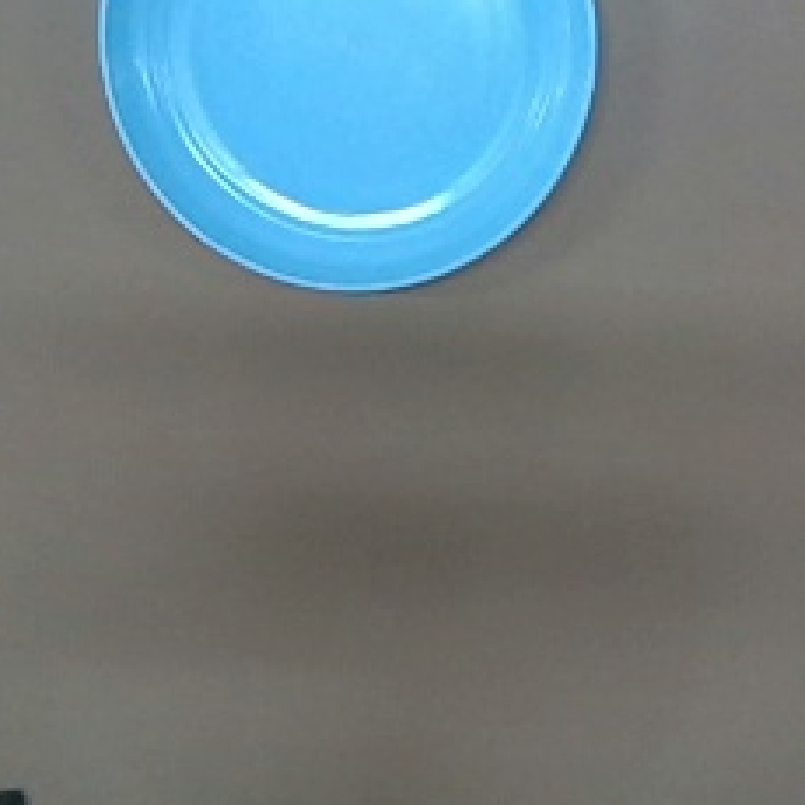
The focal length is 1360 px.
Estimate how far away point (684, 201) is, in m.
0.578
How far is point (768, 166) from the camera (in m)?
0.575
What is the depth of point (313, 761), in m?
0.637
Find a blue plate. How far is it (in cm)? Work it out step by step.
Location: (344, 1)
Endpoints: (103, 38), (593, 38)
Size in pixels = 593 - 103 = 490 px
Physical size: about 19.5 cm
Depth = focal length * physical size / size in pixels = 1360 * 19.5 / 490 = 54.1 cm
